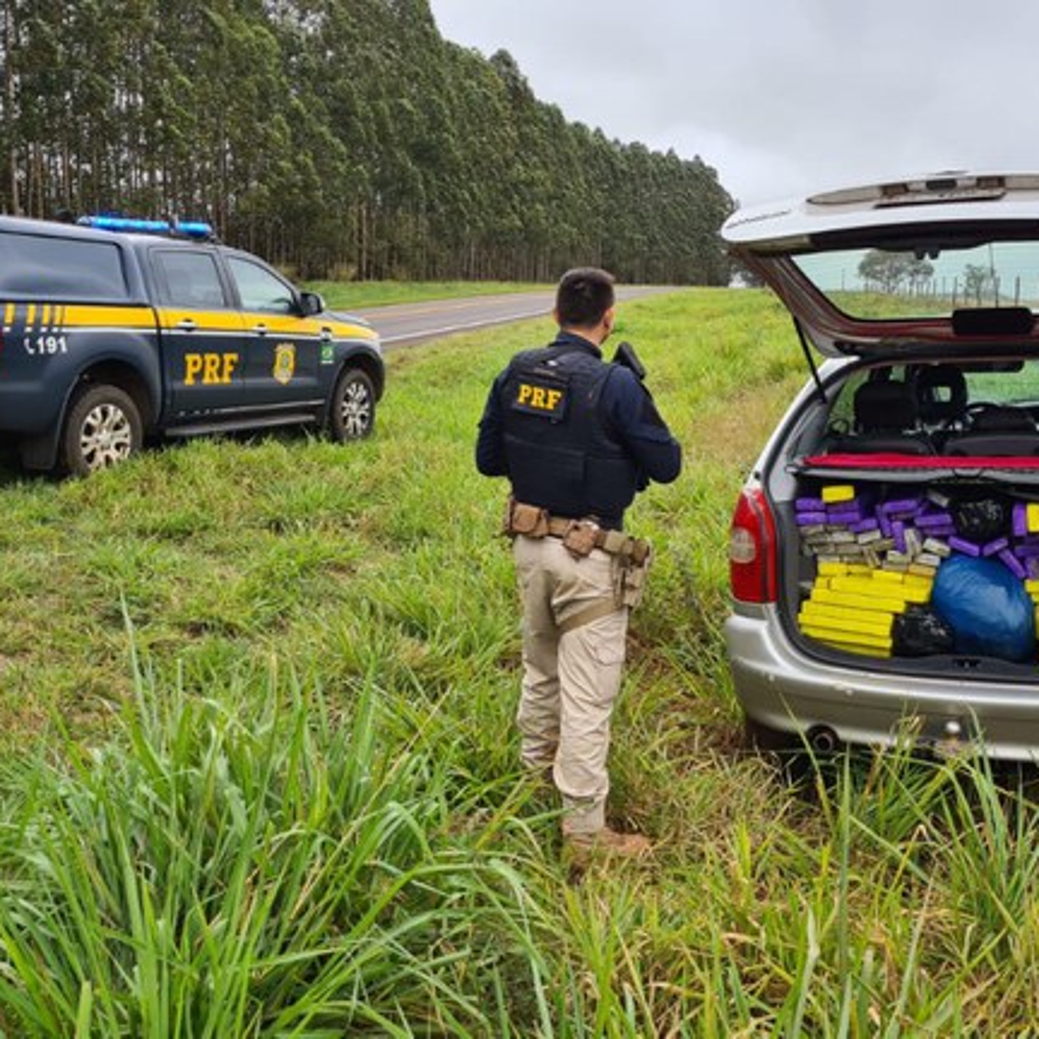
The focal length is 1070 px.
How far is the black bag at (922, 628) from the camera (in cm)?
318.8
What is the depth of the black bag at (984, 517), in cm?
329.9
